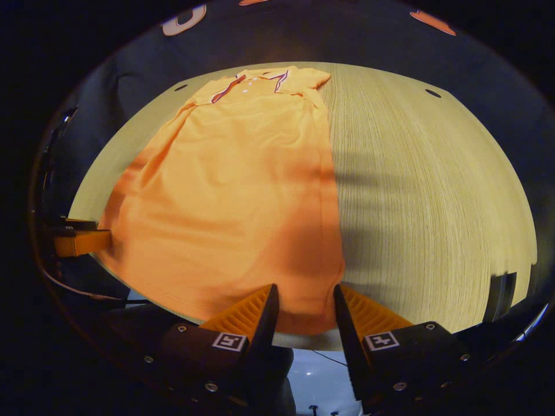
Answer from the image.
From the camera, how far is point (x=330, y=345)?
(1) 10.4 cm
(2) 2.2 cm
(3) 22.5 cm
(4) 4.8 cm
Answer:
1
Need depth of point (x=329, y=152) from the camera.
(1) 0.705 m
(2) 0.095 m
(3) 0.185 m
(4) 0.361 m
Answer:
3
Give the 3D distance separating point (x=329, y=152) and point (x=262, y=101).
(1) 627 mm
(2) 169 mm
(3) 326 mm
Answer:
2
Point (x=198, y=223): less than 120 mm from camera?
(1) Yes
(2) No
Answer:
2
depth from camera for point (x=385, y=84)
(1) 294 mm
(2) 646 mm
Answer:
1
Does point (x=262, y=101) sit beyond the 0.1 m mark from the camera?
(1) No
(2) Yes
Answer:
2
